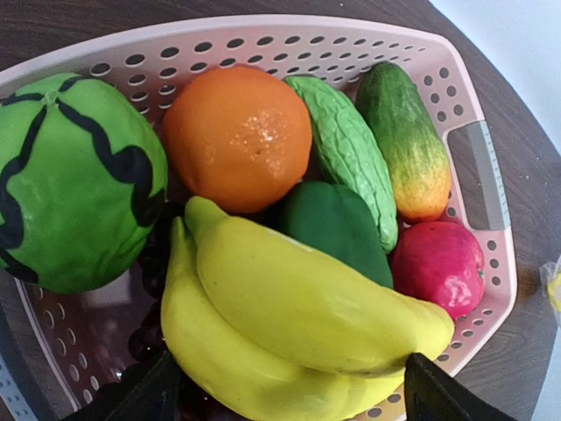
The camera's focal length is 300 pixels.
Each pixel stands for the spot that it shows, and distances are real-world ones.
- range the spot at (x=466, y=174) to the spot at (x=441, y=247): 17 cm
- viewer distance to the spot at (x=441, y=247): 17 cm
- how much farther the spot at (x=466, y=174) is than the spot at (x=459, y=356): 13 cm
